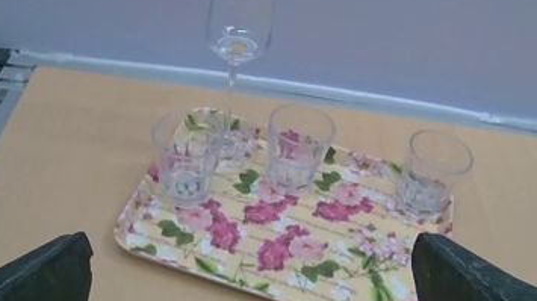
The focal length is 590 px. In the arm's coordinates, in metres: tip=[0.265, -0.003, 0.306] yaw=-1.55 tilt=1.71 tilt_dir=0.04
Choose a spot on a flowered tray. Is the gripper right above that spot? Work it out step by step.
Flowered tray: at (325, 250)
Where the gripper would land: below the image
Offset right in the image ≈ 0.100 m
Offset up in the image ≈ 0.260 m
Image right, in the arm's axes = (cos(yaw), sin(yaw)) = (cos(-1.55), sin(-1.55)) = (0.021, -1.000)
Image up, in the arm's axes = (-sin(yaw), cos(yaw)) = (1.000, 0.021)
Move = offset right * image right + offset up * image up = 0.100 * (0.021, -1.000) + 0.260 * (1.000, 0.021) = (0.262, -0.095) m
Target = tip + move = (0.265, -0.003) + (0.262, -0.095) = (0.527, -0.098) m
Length of the move = sqrt(0.262^2 + (-0.095)^2) = 0.279 m
Lined up (within 0.02 m)? 0.279 >= 0.02, so no
